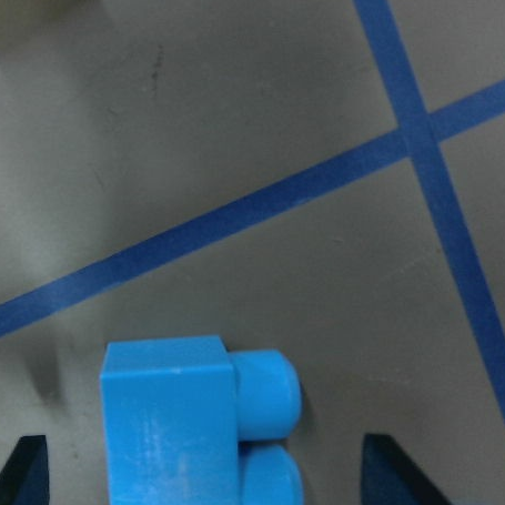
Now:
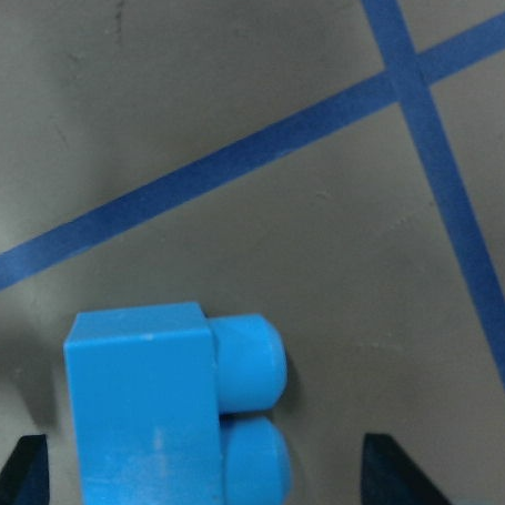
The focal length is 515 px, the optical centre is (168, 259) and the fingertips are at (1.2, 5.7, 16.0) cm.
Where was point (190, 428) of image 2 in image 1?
[212, 454]
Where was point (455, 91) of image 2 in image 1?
[463, 148]
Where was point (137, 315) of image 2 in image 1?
[164, 348]
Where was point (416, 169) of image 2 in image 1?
[425, 218]
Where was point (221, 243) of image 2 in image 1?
[243, 282]
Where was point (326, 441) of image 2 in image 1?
[337, 468]
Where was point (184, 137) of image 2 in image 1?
[211, 185]
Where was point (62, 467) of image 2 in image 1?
[88, 484]
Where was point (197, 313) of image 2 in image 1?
[219, 347]
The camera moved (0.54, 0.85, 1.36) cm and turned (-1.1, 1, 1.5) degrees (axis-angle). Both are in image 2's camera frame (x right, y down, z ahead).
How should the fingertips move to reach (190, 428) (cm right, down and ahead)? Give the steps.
Match in image 1: (212, 454)
Lens distortion: small
Corrected for the turn = (212, 454) rotated by (1.1, -1, -1.5) degrees = (208, 441)
Parallax in x = 208 - 190 = 18 px
Pixels from centre = 208 - 168 = 40 px
Depth = (focal length * move right - pixels from centre * move ahead) / parallax = (515 * 0.54 - 40 * 1.36) / 18 = (278.1 - 54.4) / 18 = 223.7 / 18 = 12.4 cm
Right of the camera = (x - centre x) * depth / focal length = (190 - 168) * 12.4 / 515 = 0.5 cm
Down from the camera = (y - centre y) * depth / focal length = (428 - 259) * 12.4 / 515 = 4.1 cm
From the fingertips = (right, down, depth) - fingertips = (0.5, 4.1, 12.4) - (1.2, 5.7, 16.0) = (-0.7, -1.6, -3.6) cm
Between the fingers? no
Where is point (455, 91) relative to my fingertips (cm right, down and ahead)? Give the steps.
Match in image 1: (463, 148)
Lens distortion: small
Corrected for the turn = (463, 148) rotated by (1.1, -1, -1.5) degrees = (449, 131)
Parallax in y = 131 - 91 = 40 px
Pixels from centre = 131 - 259 = -128 px
Depth = (focal length * move down - pixels from centre * move ahead) / parallax = (515 * 0.85 - (-128) * 1.36) / 40 = (437.75 - (-174.08)) / 40 = 611.83 / 40 = 15.3 cm
Right of the camera = (x - centre x) * depth / focal length = (455 - 168) * 15.3 / 515 = 8.5 cm
Down from the camera = (y - centre y) * depth / focal length = (91 - 259) * 15.3 / 515 = -5.0 cm
From the fingertips = (right, down, depth) - fingertips = (8.5, -5.0, 15.3) - (1.2, 5.7, 16.0) = (7.3, -10.7, -0.7) cm
Between the fingers? no
